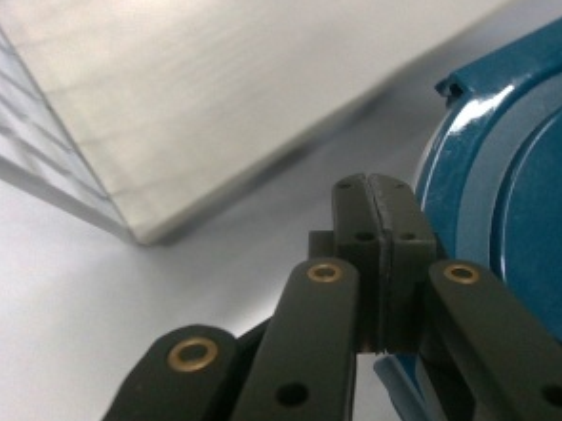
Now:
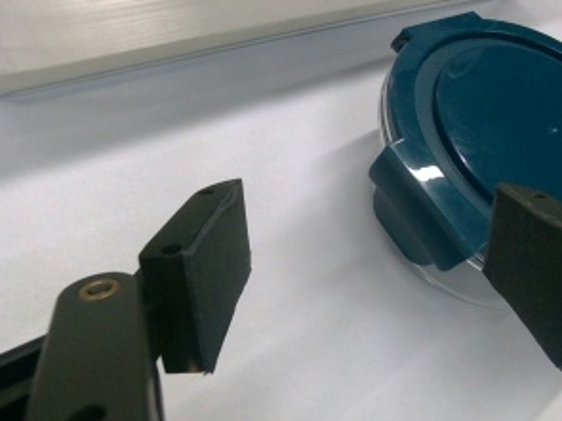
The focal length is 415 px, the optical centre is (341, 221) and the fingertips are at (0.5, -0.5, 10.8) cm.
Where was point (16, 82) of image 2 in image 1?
[161, 231]
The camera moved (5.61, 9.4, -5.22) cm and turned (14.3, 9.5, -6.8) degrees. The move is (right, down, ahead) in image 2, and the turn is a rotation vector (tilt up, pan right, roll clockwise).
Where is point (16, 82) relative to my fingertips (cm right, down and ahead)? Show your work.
Match in image 1: (161, 231)
Lens distortion: small
Without the rotation = (161, 231) rotated by (-14.3, -9.5, 6.8) degrees = (57, 314)
Parallax in y = 314 − 82 = 232 px
Pixels from centre = 314 − 221 = 93 px
Depth = (focal length × move down − pixels from centre × move ahead) ÷ parallax = (415 × 9.4 − 93 × (-5.22)) ÷ 232 = (3901 − (-485.46)) ÷ 232 = 4386.46 ÷ 232 = 18.9 cm
Right of the camera ≈ -15.0 cm
Down from the camera ≈ -6.4 cm
Offset = (right, down, depth) − fingertips = (-15.0, -6.4, 18.9) − (0.5, -0.5, 10.8) = (-15.5, -5.9, 8.1) cm
Would closing now pinch that exact spot? no
